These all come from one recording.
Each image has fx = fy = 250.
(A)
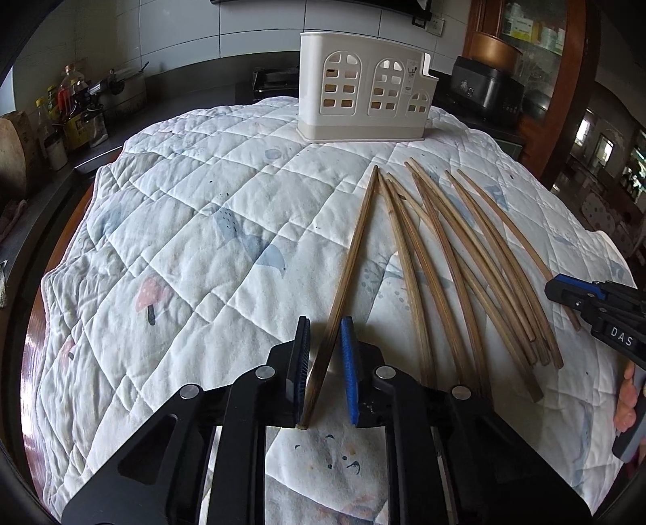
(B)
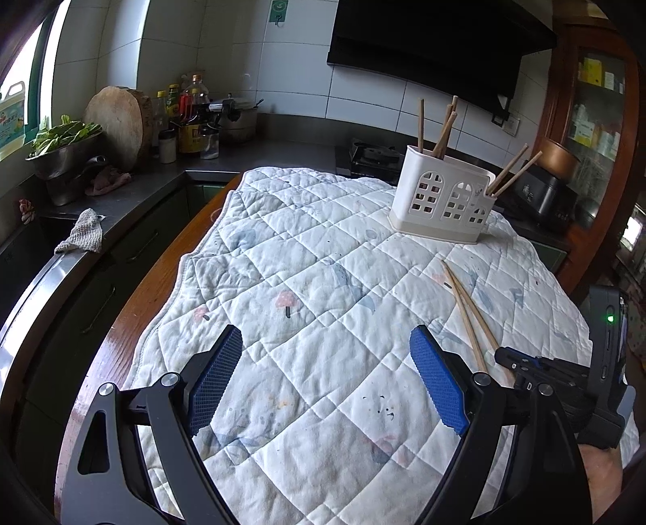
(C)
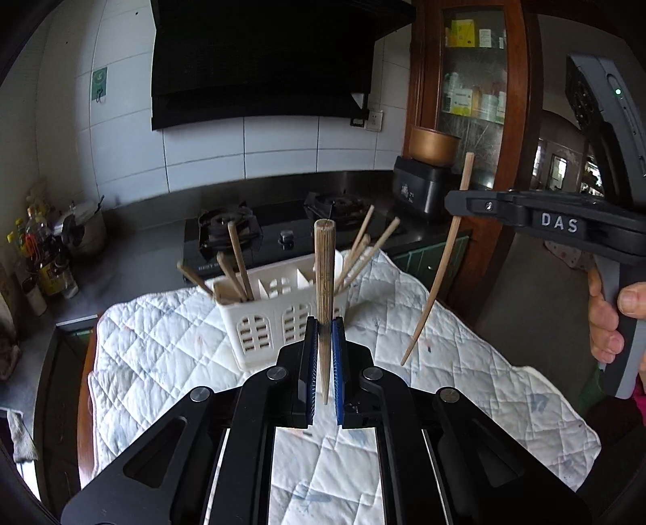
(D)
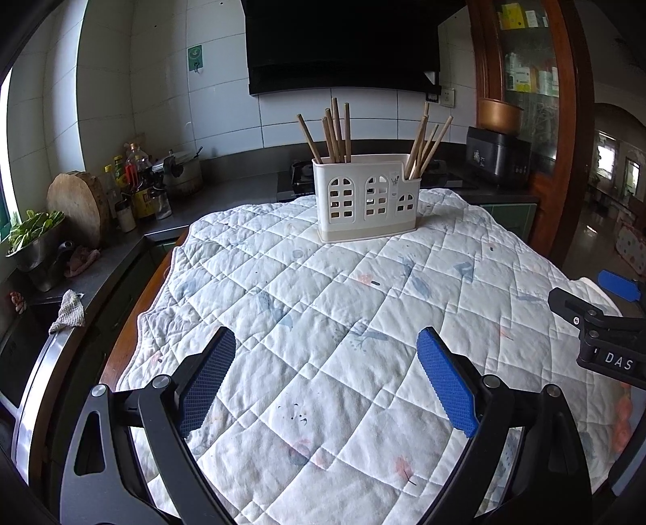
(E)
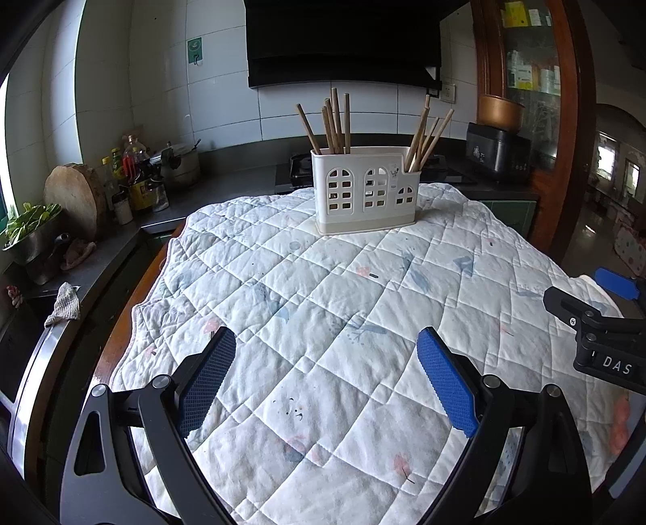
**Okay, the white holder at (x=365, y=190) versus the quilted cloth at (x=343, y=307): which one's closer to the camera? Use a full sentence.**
Looking at the white holder at (x=365, y=190) and the quilted cloth at (x=343, y=307), the camera sits closer to the quilted cloth.

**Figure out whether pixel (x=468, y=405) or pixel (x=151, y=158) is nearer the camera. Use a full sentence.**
In the comparison between pixel (x=151, y=158) and pixel (x=468, y=405), the closer to the camera is pixel (x=468, y=405).

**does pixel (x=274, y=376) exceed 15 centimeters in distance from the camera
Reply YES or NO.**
YES

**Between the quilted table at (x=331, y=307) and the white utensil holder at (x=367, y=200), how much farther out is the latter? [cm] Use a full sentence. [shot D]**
The white utensil holder at (x=367, y=200) is more remote from the camera than the quilted table at (x=331, y=307) by 11.3 centimeters.

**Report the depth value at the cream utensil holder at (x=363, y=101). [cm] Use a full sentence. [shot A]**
Along the camera's viewing axis, the cream utensil holder at (x=363, y=101) is 25.8 centimeters out.

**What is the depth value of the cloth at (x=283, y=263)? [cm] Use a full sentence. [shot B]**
The picture puts the cloth at (x=283, y=263) at a depth of 30.9 centimeters.

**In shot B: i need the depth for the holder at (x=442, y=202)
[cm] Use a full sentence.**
The depth at the holder at (x=442, y=202) is 38.1 centimeters.

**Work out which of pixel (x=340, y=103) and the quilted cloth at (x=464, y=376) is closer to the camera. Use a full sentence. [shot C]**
Looking at pixel (x=340, y=103) and the quilted cloth at (x=464, y=376), what sits nearer the lens is the quilted cloth at (x=464, y=376).

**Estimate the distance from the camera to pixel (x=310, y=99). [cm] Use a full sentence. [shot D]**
The z-distance from the camera to pixel (x=310, y=99) is 96.1 centimeters.

